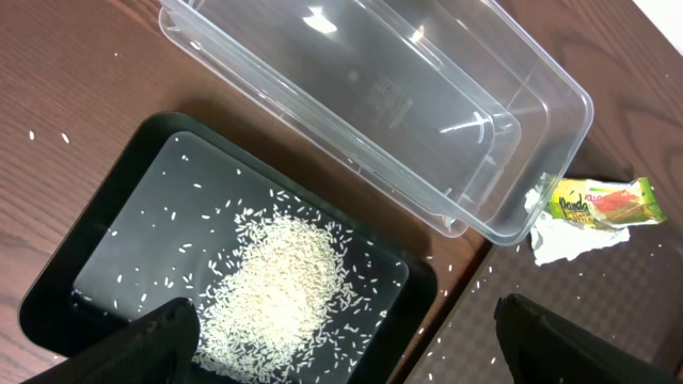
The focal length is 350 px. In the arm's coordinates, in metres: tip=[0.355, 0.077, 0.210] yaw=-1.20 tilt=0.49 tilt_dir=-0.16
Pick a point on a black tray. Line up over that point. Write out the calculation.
Black tray: at (124, 240)
Spot straight below the gripper: (279, 222)
Error right in the picture ≈ -0.122 m
Error up in the picture ≈ -0.012 m
Picture right, in the arm's axes = (cos(yaw), sin(yaw)) = (cos(-1.20), sin(-1.20)) = (0.362, -0.932)
Picture up, in the arm's axes = (-sin(yaw), cos(yaw)) = (0.932, 0.362)
Move = error right * picture right + error up * picture up = -0.122 * (0.362, -0.932) + (-0.012) * (0.932, 0.362) = (-0.055, 0.109) m
Goal = tip + move = (0.355, 0.077) + (-0.055, 0.109) = (0.300, 0.186) m
Length of the move = sqrt((-0.055)^2 + 0.109^2) = 0.122 m
Lined up before moving (within 0.02 m)? 0.122 >= 0.02, so no
